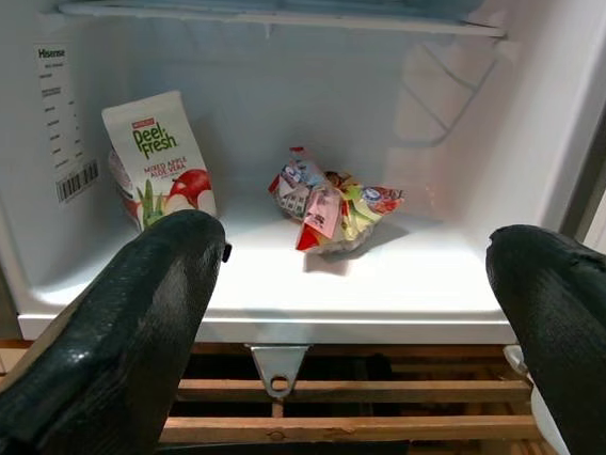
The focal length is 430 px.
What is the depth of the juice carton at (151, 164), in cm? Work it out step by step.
Actual size ≈ 7.2 cm
Edge pixels: (114, 174), (200, 151)
Size in pixels = √((200 − 114)² + (174 − 151)²) = 89 px
Depth = focal length × actual size / size in pixels = 430 × 7.2 / 89 = 34.8 cm
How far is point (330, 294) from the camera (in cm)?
33.2
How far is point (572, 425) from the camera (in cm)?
7.4
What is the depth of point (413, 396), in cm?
30.7
